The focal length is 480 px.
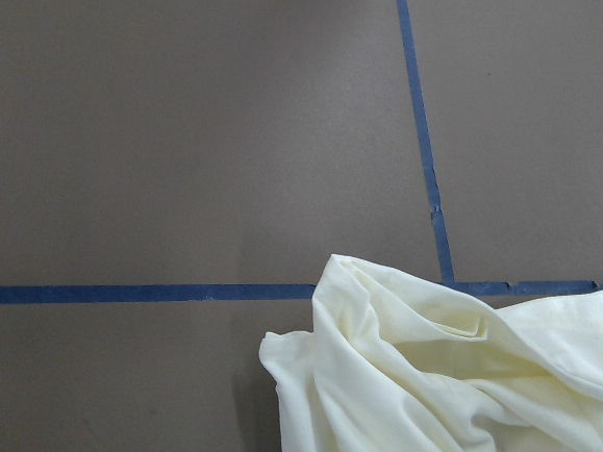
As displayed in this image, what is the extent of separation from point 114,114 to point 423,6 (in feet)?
0.912

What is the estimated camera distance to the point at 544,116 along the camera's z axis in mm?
419

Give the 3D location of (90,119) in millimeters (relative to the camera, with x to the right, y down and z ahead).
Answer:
(-137, -69, 314)

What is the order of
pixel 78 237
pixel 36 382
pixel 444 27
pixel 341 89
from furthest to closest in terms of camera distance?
pixel 444 27
pixel 341 89
pixel 78 237
pixel 36 382

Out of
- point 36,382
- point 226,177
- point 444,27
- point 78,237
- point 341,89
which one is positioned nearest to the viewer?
point 36,382

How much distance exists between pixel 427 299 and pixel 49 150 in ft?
0.822

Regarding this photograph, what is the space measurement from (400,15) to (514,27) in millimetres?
116

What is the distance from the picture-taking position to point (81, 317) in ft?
0.903

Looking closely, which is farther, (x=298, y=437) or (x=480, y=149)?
(x=480, y=149)

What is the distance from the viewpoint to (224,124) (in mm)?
337

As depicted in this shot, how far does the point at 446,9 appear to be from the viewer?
1.409 feet

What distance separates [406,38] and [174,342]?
304 millimetres

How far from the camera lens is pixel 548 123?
418mm

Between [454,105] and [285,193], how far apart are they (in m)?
0.169

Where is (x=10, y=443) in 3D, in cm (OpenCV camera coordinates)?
(-15.0, 11.2, 24.8)

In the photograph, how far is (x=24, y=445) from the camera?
249 millimetres

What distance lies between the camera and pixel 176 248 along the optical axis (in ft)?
0.988

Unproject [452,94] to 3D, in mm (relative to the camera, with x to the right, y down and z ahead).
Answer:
(124, -109, 401)

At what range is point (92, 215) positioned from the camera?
0.295 m

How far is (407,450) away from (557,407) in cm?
10.2

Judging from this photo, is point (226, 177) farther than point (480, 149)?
No

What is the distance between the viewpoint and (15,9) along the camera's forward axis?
0.325m

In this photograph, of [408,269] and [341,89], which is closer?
[408,269]
